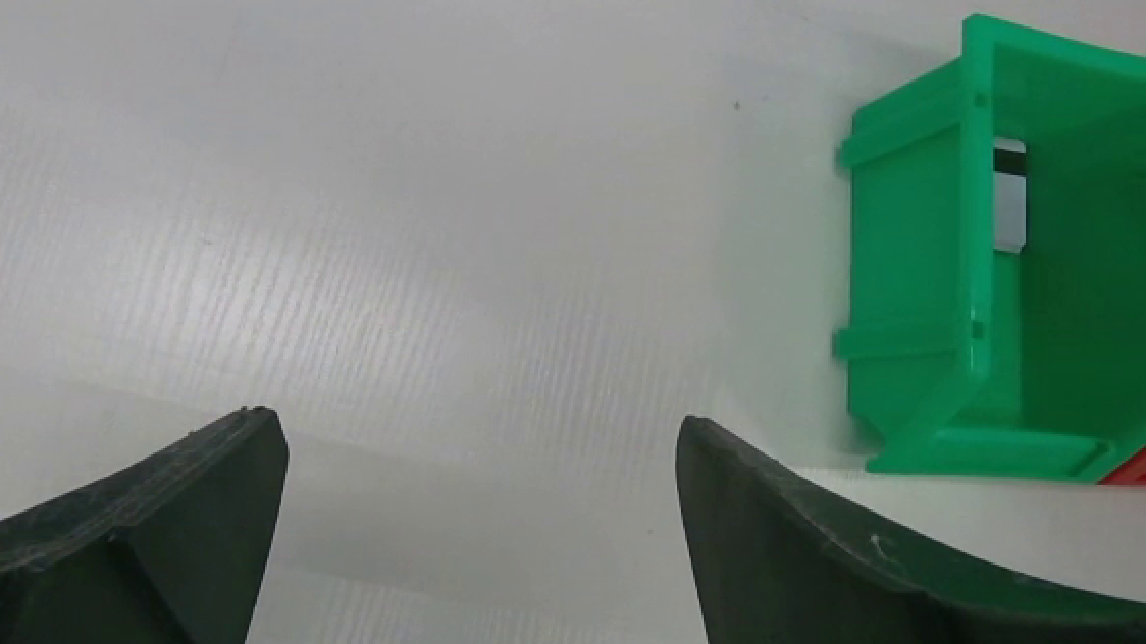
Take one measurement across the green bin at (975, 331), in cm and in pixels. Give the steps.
Actual span ≈ 18.8 cm
Opposite edges: (991, 19), (991, 473)
Span in the image = 473 − 19 = 454 px
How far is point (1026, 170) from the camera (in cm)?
40.1
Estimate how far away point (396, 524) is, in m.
0.306
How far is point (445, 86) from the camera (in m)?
0.328
